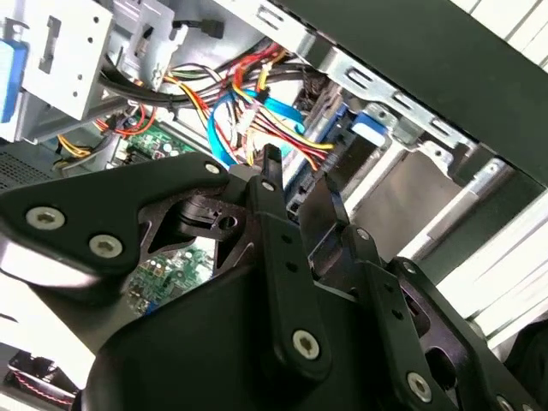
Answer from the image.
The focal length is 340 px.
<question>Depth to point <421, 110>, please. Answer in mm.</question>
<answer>154 millimetres</answer>
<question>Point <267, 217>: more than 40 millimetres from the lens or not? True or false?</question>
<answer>true</answer>
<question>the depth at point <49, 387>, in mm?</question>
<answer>312 millimetres</answer>
